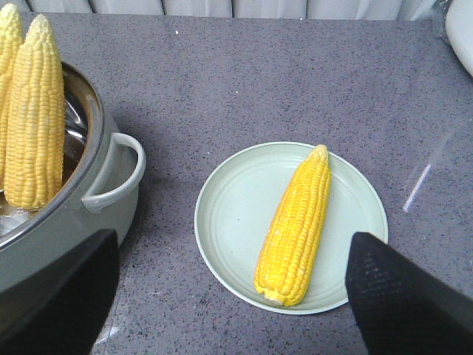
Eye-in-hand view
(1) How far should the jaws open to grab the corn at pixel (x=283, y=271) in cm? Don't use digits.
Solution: five centimetres
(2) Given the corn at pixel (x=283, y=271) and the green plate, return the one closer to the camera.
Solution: the corn
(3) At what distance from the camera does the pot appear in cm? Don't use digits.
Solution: twenty-nine centimetres
